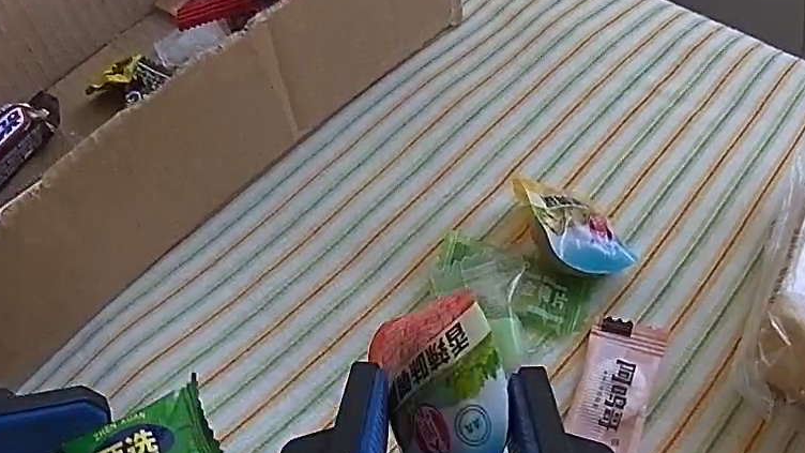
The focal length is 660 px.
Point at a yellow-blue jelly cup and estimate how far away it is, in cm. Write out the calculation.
Pixel: (570, 226)
Edge pixels: (526, 178), (607, 275)
Size in pixels = √((607 - 526)² + (275 - 178)²) = 126 px
Real size ≈ 3.7 cm
Distance from the camera = focal length × real size / size in pixels = 660 × 3.7 / 126 = 19.4 cm
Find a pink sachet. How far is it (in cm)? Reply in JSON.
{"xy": [619, 388], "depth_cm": 16.7}
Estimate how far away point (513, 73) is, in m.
0.255
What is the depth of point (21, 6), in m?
0.270
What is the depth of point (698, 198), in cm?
20.7
